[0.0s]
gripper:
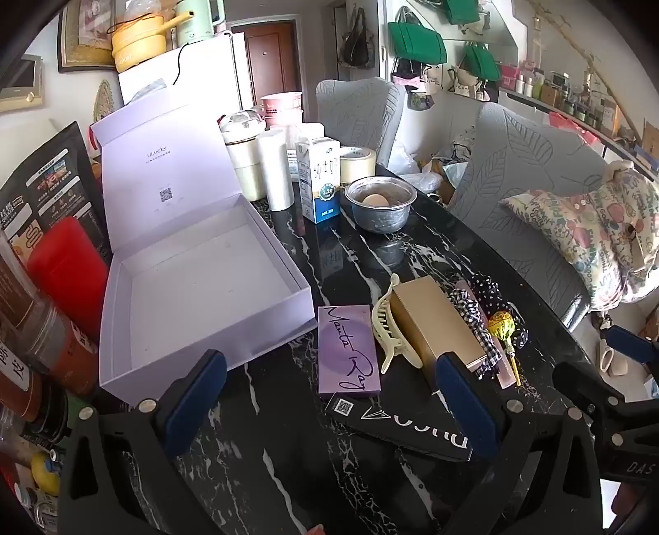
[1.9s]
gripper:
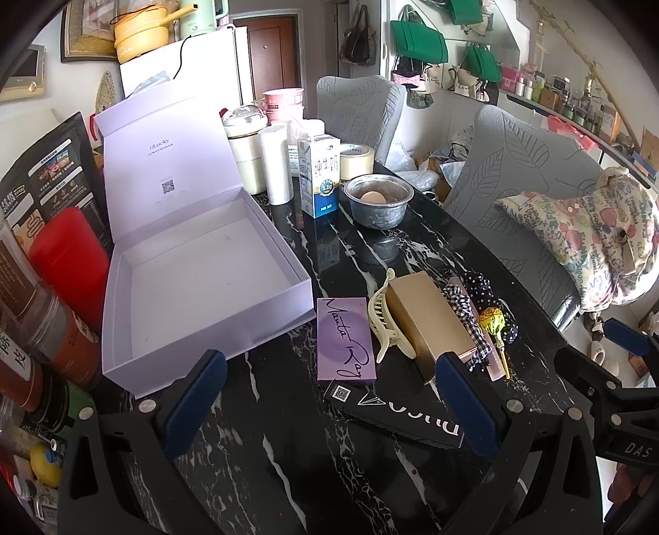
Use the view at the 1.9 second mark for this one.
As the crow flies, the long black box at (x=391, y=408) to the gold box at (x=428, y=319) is 3.3 inches.
